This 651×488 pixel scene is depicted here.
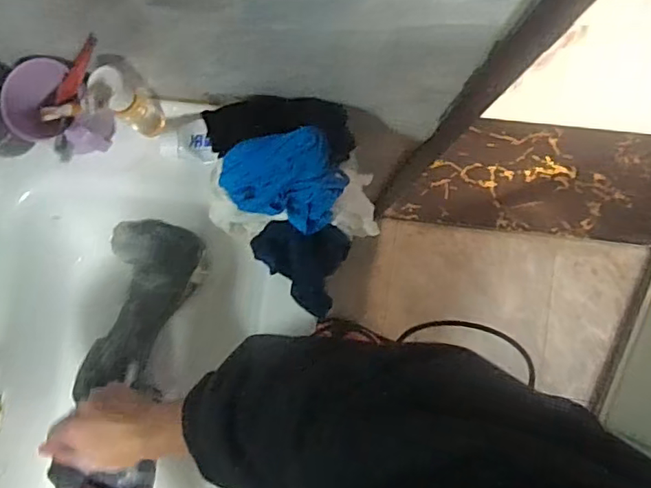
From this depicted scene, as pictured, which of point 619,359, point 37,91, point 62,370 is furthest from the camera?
point 619,359

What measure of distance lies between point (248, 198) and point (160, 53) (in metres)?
0.182

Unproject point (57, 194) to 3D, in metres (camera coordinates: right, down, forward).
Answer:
(-0.341, -0.063, 0.664)

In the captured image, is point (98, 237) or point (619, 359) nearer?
point (98, 237)

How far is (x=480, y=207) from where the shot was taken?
1.382 meters

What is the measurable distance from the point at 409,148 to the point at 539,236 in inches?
26.78

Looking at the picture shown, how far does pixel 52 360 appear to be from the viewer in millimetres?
702

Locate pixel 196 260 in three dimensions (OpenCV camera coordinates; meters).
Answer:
(-0.170, 0.022, 0.706)

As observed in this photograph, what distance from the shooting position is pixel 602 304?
1382 mm

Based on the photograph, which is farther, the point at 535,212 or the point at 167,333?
the point at 535,212

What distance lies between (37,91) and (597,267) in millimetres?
1302

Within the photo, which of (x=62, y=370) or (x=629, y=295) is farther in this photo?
(x=629, y=295)

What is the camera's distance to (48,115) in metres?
0.556

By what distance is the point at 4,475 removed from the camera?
0.643 metres

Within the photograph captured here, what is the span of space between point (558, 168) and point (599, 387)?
52.5 centimetres

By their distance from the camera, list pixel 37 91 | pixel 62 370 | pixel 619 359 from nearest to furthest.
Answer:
pixel 37 91 < pixel 62 370 < pixel 619 359

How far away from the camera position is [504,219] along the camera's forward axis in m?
1.389

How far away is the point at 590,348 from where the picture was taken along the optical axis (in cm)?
136.6

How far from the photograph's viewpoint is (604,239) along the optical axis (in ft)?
4.660

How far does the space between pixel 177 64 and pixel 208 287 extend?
292mm

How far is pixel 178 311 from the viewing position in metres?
0.729

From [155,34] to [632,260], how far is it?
1277 mm

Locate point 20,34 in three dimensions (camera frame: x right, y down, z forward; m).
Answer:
(-0.336, -0.232, 0.572)
